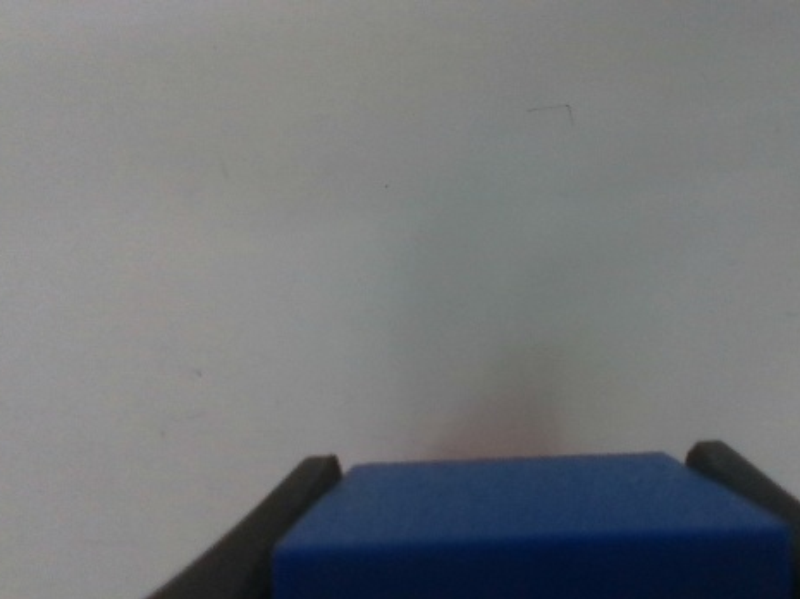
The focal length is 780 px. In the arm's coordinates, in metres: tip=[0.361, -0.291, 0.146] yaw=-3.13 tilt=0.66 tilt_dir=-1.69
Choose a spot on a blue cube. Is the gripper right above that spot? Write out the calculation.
Blue cube: pixel (532, 534)
Where the gripper would land: (530, 501)
Gap right in the image ≈ -0.003 m
Gap up in the image ≈ -0.005 m
Image right, in the arm's axes = (cos(yaw), sin(yaw)) = (cos(-3.13), sin(-3.13)) = (-1.000, -0.012)
Image up, in the arm's axes = (-sin(yaw), cos(yaw)) = (0.012, -1.000)
Move = gap right × image right + gap up × image up = -0.003 × (-1.000, -0.012) + (-0.005) × (0.012, -1.000) = (0.003, 0.005) m
Goal = tip + move = (0.361, -0.291) + (0.003, 0.005) = (0.364, -0.286) m
Distance to move = √(0.003² + 0.005²) = 0.006 m
Lined up (within 0.02 m)? 0.006 < 0.02, so yes
